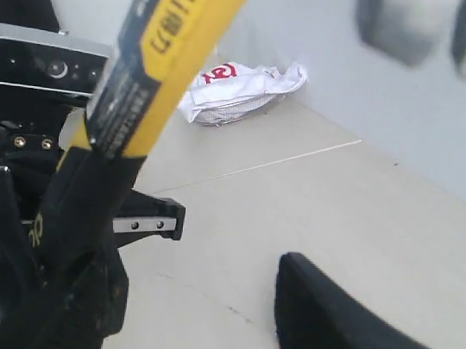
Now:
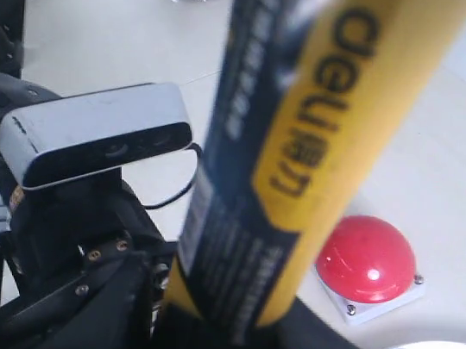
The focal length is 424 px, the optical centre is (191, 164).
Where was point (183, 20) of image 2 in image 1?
[195, 137]
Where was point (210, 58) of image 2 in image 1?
[213, 166]
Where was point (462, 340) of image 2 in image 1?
out of view
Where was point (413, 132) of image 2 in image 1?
[399, 237]
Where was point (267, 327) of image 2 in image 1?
on the gripper
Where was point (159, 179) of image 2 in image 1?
[142, 264]
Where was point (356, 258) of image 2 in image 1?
hidden
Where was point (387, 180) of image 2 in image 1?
[369, 279]
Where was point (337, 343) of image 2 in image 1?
on the gripper
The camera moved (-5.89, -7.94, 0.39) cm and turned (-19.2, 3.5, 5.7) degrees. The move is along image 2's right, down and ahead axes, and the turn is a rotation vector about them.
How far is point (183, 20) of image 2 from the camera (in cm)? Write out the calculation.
Same point in image 1: (195, 137)
Lens distortion: small
With the camera's turn undone = (195, 137) rotated by (19.2, -3.5, -5.7) degrees = (158, -14)
Shift in y = -14 - 20 = -34 px
Pixels from centre = -14 - 164 = -178 px
Depth = (focal length · move down - pixels from centre · move ahead) / shift = (424 · (-7.94) - (-178) · 0.39) / (-34) = (-3366.56 - (-69.42)) / (-34) = -3297.14 / (-34) = 97.0 cm
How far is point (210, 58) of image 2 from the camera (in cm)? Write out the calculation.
Same point in image 1: (213, 166)
Lens distortion: small
With the camera's turn undone = (213, 166) rotated by (19.2, -3.5, -5.7) degrees = (180, 18)
Shift in y = 18 - 58 = -40 px
Pixels from centre = 18 - 164 = -146 px
Depth = (focal length · move down - pixels from centre · move ahead) / shift = (424 · (-7.94) - (-146) · 0.39) / (-40) = (-3366.56 - (-56.94)) / (-40) = -3309.62 / (-40) = 82.7 cm
